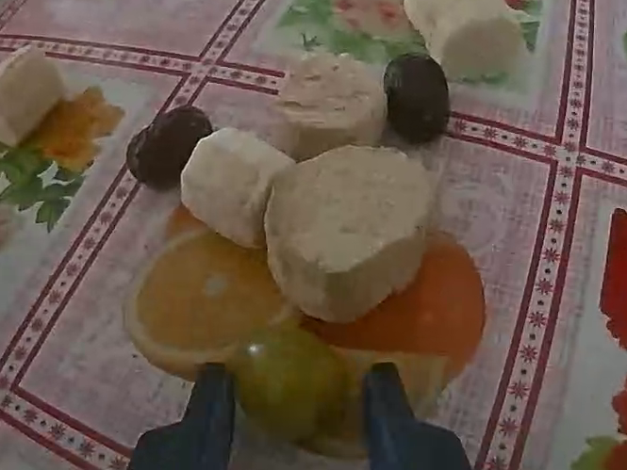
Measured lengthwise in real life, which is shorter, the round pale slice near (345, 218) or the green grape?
the green grape

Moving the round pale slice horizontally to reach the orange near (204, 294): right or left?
left

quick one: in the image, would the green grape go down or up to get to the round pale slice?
up

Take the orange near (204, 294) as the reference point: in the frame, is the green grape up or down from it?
down

